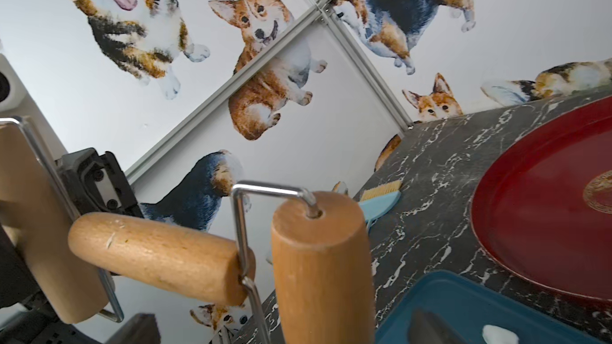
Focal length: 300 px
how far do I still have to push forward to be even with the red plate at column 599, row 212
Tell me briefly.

Something like 20.9 centimetres.

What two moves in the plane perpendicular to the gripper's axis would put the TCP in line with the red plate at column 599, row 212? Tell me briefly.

Shift 34.5 centimetres right and 11.1 centimetres down.

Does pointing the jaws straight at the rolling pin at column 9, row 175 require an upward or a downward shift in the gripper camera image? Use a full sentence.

Go up to aim at the rolling pin at column 9, row 175.

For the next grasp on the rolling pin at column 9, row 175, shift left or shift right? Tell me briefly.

For the rolling pin at column 9, row 175, it's left.

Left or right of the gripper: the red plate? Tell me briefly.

Going by the photo, right.

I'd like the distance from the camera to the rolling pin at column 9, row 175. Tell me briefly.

It's roughly 14.2 centimetres from the lens.

